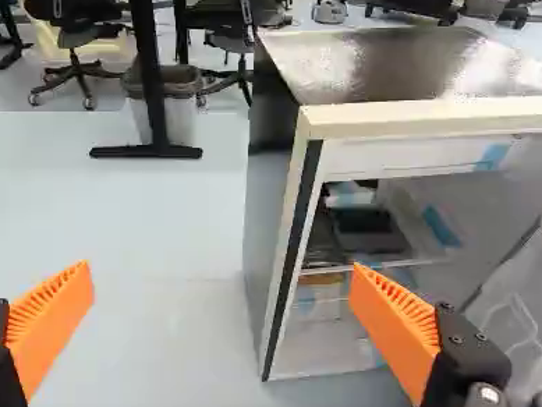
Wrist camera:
Q1. In this image, which is closer: the fridge at pixel 410,112 or the spot at pixel 204,368?
(1) the fridge at pixel 410,112
(2) the spot at pixel 204,368
A1. (1) the fridge at pixel 410,112

Q2. Next: depth of the spot at pixel 77,156 minus depth of the spot at pixel 463,170.
(1) 43.2 cm
(2) 92.3 cm
A2. (2) 92.3 cm

Q3. Range to the spot at pixel 45,14?
(1) 145.8 cm
(2) 95.5 cm
A3. (1) 145.8 cm

Q4. In this picture, how far from the camera is the spot at pixel 368,372?
(1) 501.7 cm
(2) 96.4 cm
(3) 289.5 cm
(4) 167.1 cm
A4. (2) 96.4 cm

Q5. The spot at pixel 392,142: less than 20 cm from camera?
(1) No
(2) Yes
A5. (1) No

